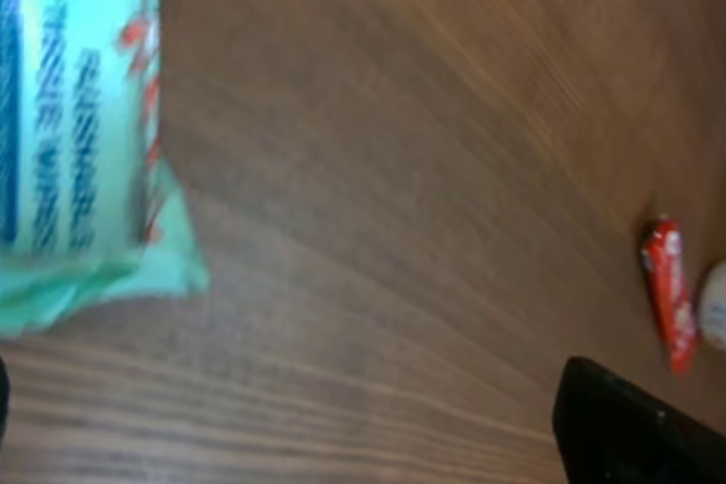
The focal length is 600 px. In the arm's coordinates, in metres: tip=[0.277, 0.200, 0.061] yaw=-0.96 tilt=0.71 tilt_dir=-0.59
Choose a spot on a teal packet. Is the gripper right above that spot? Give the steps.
Teal packet: at (10, 222)
Going straight down, the gripper lands at: (101, 258)
Offset right in the image ≈ -0.030 m
Offset up in the image ≈ 0.023 m
Image right, in the arm's axes = (cos(yaw), sin(yaw)) = (cos(-0.96), sin(-0.96)) = (0.574, -0.819)
Image up, in the arm's axes = (-sin(yaw), cos(yaw)) = (0.819, 0.574)
Move = offset right · image right + offset up · image up = -0.030 · (0.574, -0.819) + 0.023 · (0.819, 0.574) = (0.002, 0.038) m
New position = tip + move = (0.277, 0.200) + (0.002, 0.038) = (0.279, 0.238) m
Distance to move = √(0.002² + 0.038²) = 0.038 m
Lined up (within 0.02 m)? 0.038 ≥ 0.02, so no
